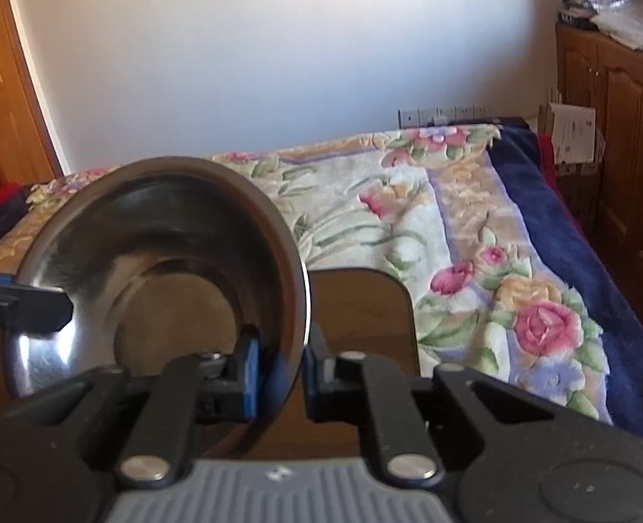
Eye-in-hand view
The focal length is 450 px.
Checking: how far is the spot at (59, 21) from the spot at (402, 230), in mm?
1981
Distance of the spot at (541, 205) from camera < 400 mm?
No
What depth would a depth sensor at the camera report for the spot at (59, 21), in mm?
1710
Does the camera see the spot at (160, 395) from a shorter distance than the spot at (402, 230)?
Yes
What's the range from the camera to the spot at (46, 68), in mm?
1852
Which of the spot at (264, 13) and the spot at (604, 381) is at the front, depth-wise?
spot at (604, 381)
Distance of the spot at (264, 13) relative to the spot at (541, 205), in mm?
1406
